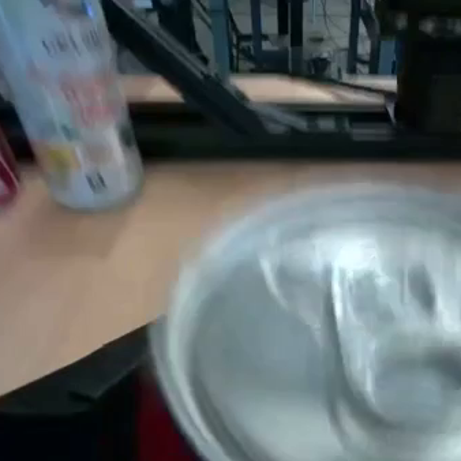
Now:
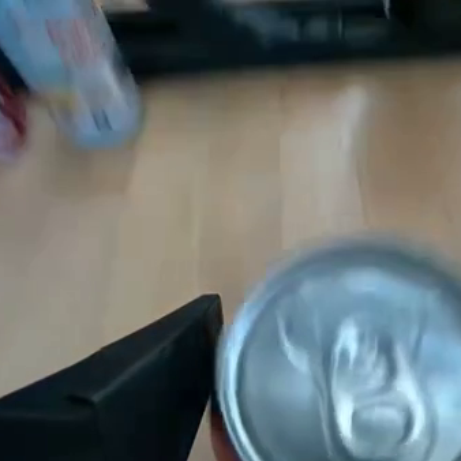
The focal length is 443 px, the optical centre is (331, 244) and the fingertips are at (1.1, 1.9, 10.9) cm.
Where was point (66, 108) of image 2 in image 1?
[62, 163]
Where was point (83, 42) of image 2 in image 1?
[96, 100]
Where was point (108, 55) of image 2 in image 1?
[118, 121]
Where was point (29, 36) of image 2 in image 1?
[41, 84]
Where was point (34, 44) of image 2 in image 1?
[45, 94]
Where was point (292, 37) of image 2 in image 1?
[301, 127]
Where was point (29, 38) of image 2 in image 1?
[41, 87]
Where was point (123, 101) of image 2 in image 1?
[123, 166]
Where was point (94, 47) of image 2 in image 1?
[106, 107]
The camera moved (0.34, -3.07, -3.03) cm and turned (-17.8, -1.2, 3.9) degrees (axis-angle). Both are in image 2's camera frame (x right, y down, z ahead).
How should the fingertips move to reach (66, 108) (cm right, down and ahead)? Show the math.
Match in image 1: (62, 163)
Lens distortion: small
With the camera's turn undone = (62, 163) rotated by (17.8, 1.2, -3.9) degrees = (36, 30)
Parallax in y = 30 - 108 = -78 px
Pixels from centre = 30 - 244 = -214 px
Depth = (focal length × move down - pixels from centre × move ahead) / parallax = (443 × (-3.07) - (-214) × (-3.03)) / (-78) = (-1360.01 - 648.42) / (-78) = -2008.43 / (-78) = 25.7 cm
Right of the camera ≈ -15.6 cm
Down from the camera ≈ -8.0 cm
Offset = (right, down, depth) - fingertips = (-15.6, -8.0, 25.7) - (1.1, 1.9, 10.9) = (-16.7, -9.9, 14.8) cm
Would closing now pinch that exact spot? no
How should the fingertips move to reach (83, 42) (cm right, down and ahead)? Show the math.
Match in image 1: (96, 100)
Lens distortion: small
With the camera's turn undone = (96, 100) rotated by (17.8, 1.2, -3.9) degrees = (55, -52)
Parallax in y = -52 - 42 = -94 px
Pixels from centre = -52 - 244 = -296 px
Depth = (focal length × move down - pixels from centre × move ahead) / parallax = (443 × (-3.07) - (-296) × (-3.03)) / (-94) = (-1360.01 - 896.88) / (-94) = -2256.89 / (-94) = 24.0 cm
Right of the camera ≈ -13.6 cm
Down from the camera ≈ -11.0 cm
Offset = (right, down, depth) - fingertips = (-13.6, -11.0, 24.0) - (1.1, 1.9, 10.9) = (-14.7, -12.9, 13.1) cm
Would closing now pinch that exact spot? no
